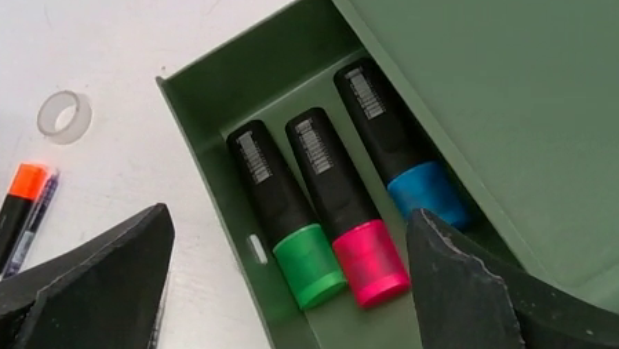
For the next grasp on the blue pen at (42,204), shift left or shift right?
left
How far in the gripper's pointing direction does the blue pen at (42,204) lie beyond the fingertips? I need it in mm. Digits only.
205
